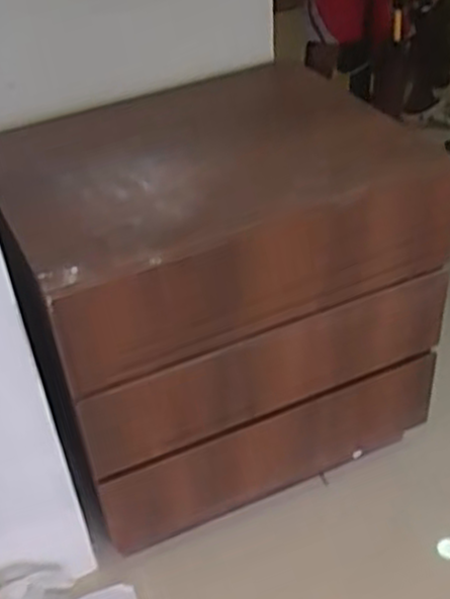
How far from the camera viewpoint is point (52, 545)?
4.862 ft

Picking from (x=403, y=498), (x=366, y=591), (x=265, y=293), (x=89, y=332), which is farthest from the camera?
(x=403, y=498)

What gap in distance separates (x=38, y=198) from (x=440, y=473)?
1.00 metres

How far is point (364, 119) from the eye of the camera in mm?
1478

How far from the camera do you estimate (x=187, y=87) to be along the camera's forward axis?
66.15 inches

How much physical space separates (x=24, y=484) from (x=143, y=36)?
921mm

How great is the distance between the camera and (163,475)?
140.3 cm

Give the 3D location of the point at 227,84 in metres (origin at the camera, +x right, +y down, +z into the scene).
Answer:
(0.004, -0.465, 1.712)

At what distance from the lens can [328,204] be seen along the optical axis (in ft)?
3.87

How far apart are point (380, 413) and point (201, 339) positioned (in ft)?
1.64

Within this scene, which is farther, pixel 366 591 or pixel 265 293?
pixel 366 591

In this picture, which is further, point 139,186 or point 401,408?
point 401,408

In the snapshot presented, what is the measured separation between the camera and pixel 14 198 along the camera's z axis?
1.36 metres

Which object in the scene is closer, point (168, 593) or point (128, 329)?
point (128, 329)

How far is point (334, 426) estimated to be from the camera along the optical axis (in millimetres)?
1555

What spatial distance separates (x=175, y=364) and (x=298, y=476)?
522mm

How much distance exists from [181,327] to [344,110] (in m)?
0.59

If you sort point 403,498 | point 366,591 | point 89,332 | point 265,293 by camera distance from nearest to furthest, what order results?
point 89,332, point 265,293, point 366,591, point 403,498

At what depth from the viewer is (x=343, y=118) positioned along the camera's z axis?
4.961 ft

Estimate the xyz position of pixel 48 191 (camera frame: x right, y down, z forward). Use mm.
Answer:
(-315, -190, 1377)

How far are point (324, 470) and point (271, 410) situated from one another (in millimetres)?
317

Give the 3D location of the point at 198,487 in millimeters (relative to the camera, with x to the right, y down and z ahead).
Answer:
(-51, 364, 1461)

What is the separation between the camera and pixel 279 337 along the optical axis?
4.421ft
